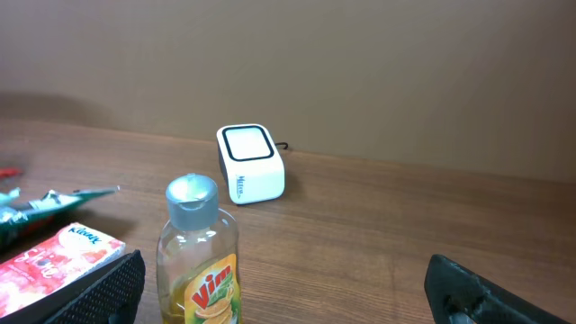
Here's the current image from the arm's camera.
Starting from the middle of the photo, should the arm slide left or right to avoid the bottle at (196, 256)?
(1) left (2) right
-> (2) right
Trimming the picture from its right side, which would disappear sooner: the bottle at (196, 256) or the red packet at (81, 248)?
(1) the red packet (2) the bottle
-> (2) the bottle
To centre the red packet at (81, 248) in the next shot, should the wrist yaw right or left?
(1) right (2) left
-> (2) left
